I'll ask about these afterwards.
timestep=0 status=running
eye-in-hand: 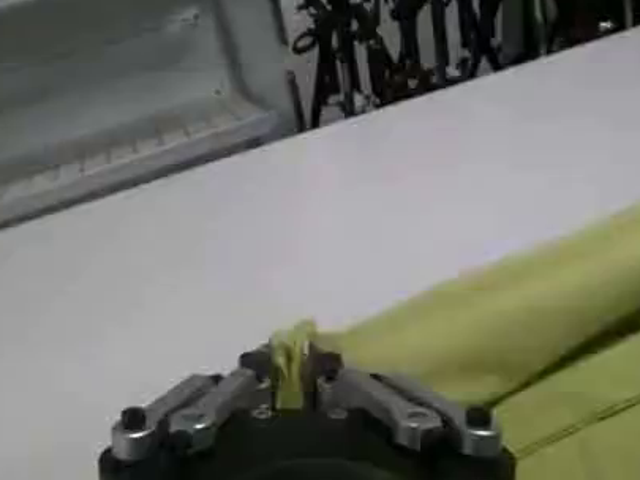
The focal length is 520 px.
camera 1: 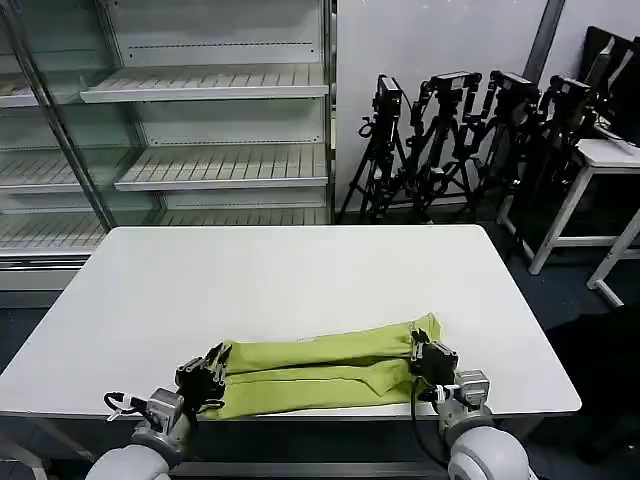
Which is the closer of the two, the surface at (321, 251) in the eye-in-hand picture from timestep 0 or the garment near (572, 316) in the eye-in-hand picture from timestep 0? The garment near (572, 316) in the eye-in-hand picture from timestep 0 is nearer the lens.
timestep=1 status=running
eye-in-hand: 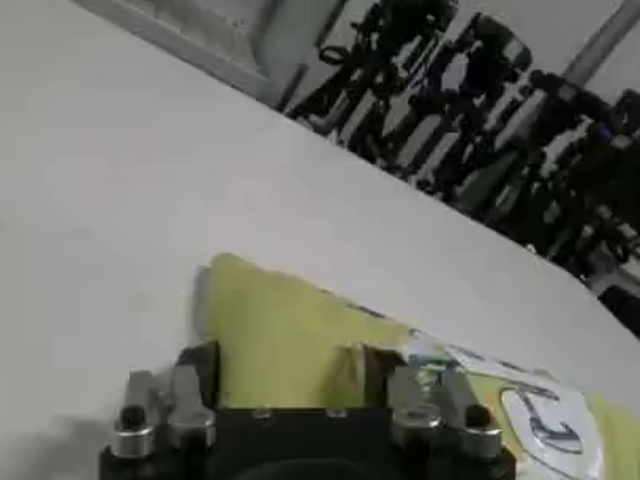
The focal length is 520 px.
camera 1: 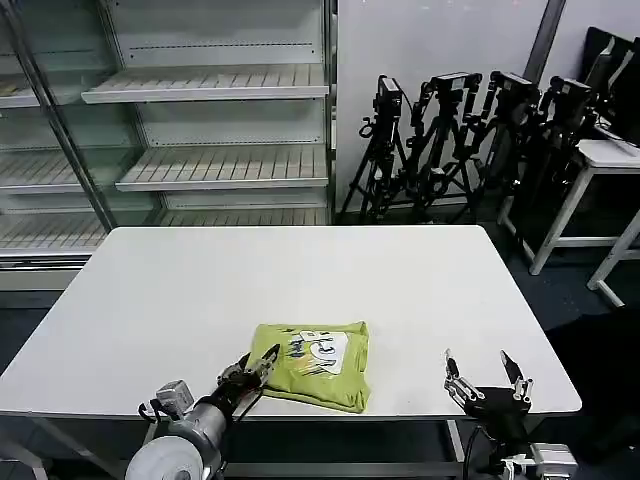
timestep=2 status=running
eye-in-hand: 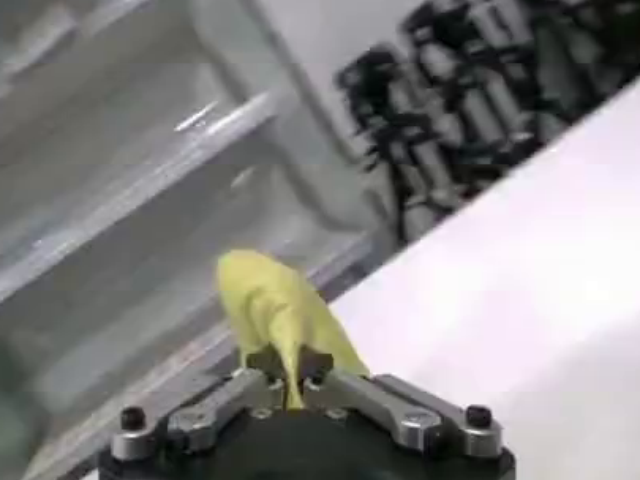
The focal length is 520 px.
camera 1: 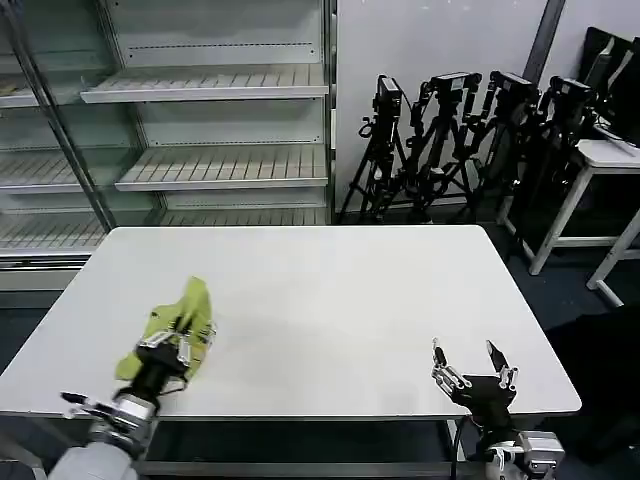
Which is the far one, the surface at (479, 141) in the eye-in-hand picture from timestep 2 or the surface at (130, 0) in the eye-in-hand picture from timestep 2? The surface at (479, 141) in the eye-in-hand picture from timestep 2 is deeper.
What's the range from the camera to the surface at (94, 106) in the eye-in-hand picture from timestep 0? About 1.288 meters from the camera.
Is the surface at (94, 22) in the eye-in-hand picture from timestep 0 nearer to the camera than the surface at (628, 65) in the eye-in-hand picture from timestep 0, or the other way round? The surface at (628, 65) in the eye-in-hand picture from timestep 0.
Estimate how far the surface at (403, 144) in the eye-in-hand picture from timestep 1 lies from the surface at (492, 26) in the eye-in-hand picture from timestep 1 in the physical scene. Somewhere around 0.331 meters.
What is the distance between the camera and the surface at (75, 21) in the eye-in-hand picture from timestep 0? Maybe 1.206 meters.
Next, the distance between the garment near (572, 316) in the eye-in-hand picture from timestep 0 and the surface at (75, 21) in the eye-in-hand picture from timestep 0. I'd say 1.315 meters.
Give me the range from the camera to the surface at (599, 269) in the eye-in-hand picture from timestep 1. Approximately 1.637 meters.
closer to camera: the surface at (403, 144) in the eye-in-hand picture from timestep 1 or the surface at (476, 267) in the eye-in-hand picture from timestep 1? The surface at (476, 267) in the eye-in-hand picture from timestep 1 sits closer.
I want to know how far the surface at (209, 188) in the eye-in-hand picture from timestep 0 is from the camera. The depth is 0.565 meters.
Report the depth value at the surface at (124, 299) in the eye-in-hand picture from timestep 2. It's 1.377 meters away.
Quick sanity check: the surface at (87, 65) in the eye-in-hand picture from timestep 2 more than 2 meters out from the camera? nope
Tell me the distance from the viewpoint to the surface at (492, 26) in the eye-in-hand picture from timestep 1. Somewhere near 1.256 meters.
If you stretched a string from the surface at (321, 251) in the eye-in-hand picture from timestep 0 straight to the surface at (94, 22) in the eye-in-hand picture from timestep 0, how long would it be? Best guess: 1.145 meters.
